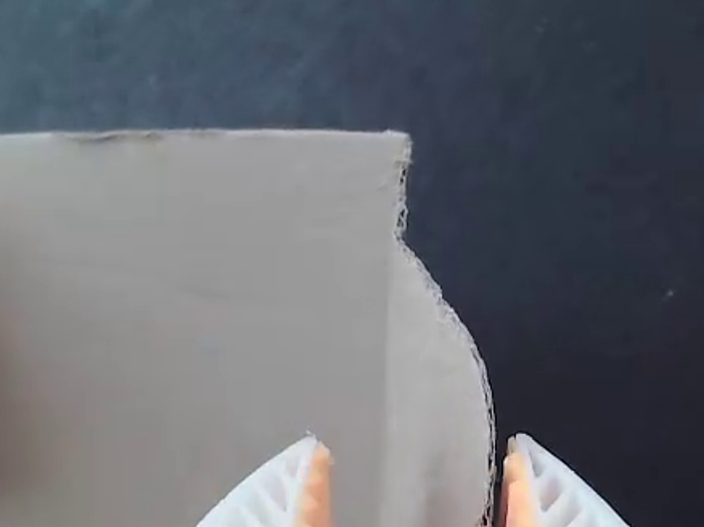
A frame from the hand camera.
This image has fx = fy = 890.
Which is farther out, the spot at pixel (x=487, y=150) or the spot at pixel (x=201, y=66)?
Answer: the spot at pixel (x=201, y=66)
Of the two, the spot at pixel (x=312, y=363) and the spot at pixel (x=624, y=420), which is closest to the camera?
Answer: the spot at pixel (x=312, y=363)
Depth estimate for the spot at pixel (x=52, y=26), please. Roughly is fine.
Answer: roughly 46 cm
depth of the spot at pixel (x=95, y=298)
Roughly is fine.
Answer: roughly 22 cm
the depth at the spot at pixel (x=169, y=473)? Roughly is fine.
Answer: roughly 21 cm
